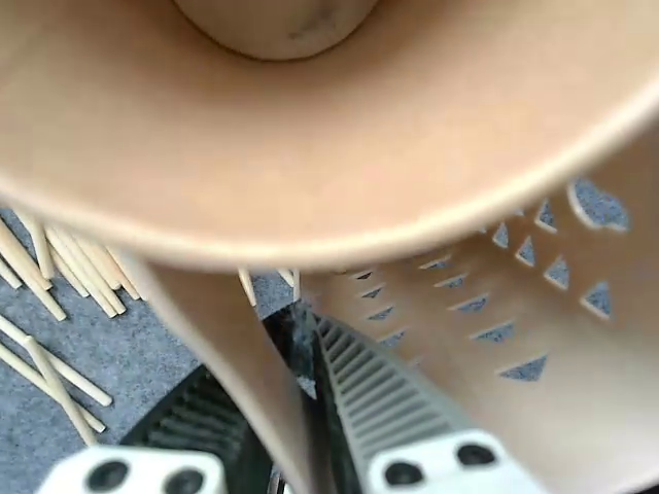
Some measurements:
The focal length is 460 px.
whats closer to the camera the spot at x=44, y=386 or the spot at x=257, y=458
the spot at x=257, y=458

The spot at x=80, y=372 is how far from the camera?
26.1cm

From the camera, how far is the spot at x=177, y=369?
25.8cm

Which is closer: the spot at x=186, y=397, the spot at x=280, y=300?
the spot at x=186, y=397

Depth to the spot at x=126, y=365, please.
25.8cm

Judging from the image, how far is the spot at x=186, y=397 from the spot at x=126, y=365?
18.9cm

